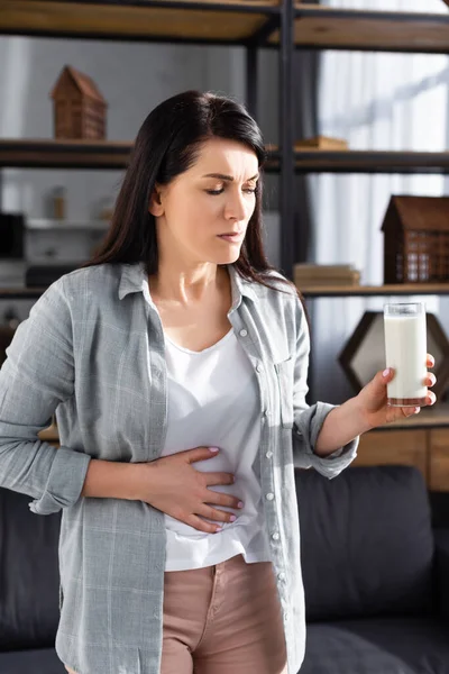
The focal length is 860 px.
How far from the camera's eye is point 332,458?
4.48 ft

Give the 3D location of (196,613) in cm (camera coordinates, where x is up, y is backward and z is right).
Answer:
(-40, -124, -4)

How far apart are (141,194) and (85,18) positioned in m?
1.46

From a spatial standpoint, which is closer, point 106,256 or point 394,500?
point 106,256

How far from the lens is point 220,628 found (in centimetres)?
127

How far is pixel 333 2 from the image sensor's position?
357cm

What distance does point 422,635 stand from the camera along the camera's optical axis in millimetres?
2209

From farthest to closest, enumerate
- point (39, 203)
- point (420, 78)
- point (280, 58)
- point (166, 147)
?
point (39, 203)
point (420, 78)
point (280, 58)
point (166, 147)

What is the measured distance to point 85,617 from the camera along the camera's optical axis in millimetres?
1247

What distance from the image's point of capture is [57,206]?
16.6 ft

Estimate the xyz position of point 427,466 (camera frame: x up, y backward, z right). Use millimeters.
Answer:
(-413, -2730, 646)

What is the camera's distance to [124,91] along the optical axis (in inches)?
196

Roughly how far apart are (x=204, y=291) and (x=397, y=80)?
2452mm

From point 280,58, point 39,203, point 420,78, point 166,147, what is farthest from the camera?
point 39,203

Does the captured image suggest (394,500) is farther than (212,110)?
Yes

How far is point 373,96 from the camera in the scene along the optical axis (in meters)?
3.55

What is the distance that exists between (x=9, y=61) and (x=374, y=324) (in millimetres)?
3263

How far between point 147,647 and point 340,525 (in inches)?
49.8

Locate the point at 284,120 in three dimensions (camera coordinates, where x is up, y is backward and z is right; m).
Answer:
(0.63, -2.48, 0.17)

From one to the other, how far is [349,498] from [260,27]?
4.71 feet

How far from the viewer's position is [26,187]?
16.5ft

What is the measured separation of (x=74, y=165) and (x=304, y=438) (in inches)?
65.8

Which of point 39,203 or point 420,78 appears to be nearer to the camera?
point 420,78
